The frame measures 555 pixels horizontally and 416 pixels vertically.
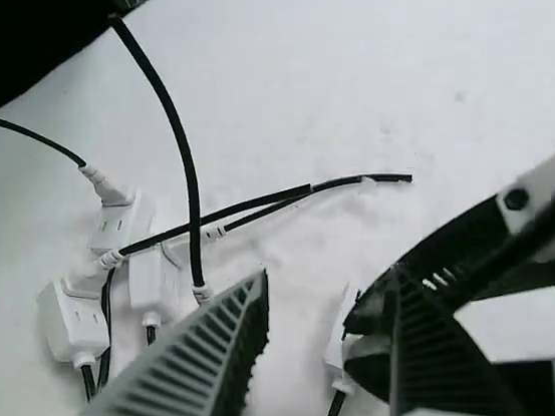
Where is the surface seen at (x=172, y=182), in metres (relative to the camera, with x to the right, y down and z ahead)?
(-0.070, -0.017, 0.304)

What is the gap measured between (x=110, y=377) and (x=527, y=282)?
23.0cm

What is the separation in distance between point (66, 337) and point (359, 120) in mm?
214

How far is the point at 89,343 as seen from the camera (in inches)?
9.97

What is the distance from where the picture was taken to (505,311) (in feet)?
0.76

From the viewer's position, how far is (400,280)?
0.392 feet

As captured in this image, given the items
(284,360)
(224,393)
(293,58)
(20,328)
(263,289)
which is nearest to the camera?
(224,393)

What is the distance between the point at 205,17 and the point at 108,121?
0.378ft

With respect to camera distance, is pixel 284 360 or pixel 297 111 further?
pixel 297 111

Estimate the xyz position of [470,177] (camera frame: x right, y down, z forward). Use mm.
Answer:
(113, -18, 266)

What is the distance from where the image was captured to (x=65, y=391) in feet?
0.86

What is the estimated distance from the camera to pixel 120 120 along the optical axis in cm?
33.6

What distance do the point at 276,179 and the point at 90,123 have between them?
15.5 cm

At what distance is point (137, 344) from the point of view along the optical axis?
26.4 centimetres

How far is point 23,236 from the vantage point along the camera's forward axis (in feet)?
1.05

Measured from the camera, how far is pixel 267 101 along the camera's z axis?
12.50 inches

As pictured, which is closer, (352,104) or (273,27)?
(352,104)

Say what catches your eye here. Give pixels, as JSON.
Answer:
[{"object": "loose white plug", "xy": [343, 345]}]
